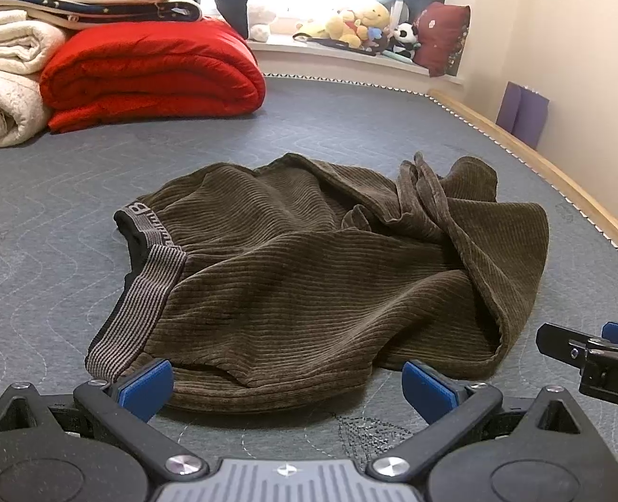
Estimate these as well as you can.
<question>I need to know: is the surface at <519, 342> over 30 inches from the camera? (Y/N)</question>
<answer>N.</answer>
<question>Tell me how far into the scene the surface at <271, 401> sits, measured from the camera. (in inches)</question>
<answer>It's about 10.7 inches away.</answer>
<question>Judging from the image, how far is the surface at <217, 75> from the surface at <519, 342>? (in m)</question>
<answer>roughly 0.814 meters</answer>
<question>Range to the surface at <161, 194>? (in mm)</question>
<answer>Maybe 475 millimeters.</answer>
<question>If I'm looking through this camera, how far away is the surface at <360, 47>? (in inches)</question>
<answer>Depth: 56.0 inches.</answer>
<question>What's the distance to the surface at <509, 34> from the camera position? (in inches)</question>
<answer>Somewhere near 51.5 inches.</answer>
